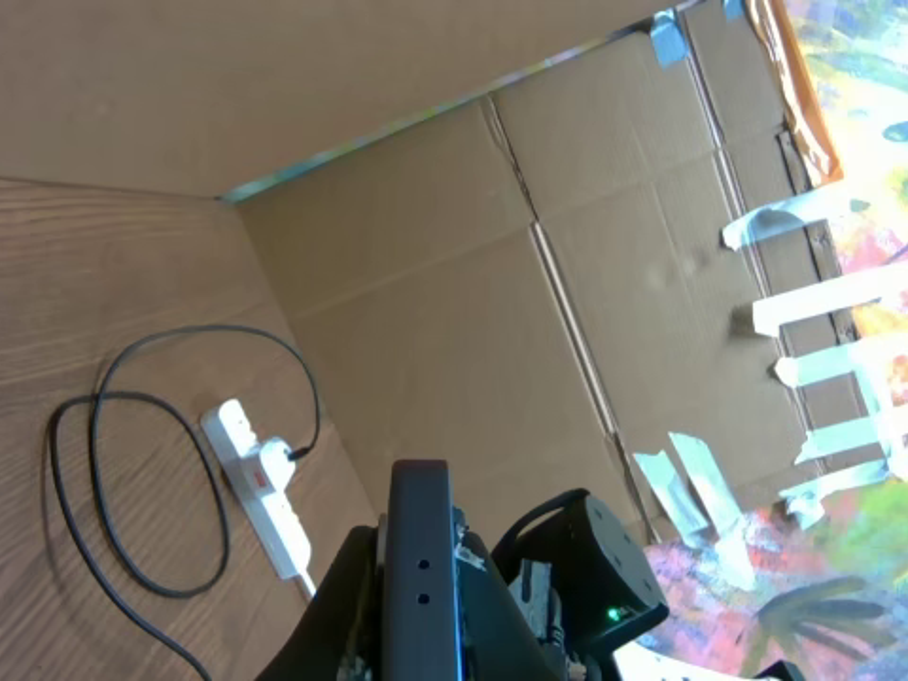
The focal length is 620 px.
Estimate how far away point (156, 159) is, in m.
0.625
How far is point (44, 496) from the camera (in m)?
0.412
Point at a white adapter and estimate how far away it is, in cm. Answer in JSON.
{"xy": [258, 466], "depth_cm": 63.8}
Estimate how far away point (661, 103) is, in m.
0.934
